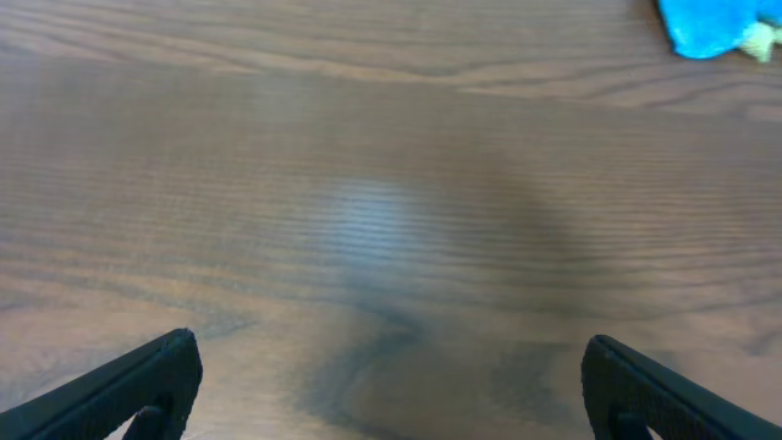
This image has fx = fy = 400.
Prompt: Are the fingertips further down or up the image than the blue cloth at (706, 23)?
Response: down

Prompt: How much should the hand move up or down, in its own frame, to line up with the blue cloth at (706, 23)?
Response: up by 0.083 m

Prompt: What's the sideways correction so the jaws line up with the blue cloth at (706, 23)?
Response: right by 0.264 m

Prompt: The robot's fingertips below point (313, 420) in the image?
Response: no

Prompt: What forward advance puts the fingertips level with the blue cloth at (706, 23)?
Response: 0.294 m

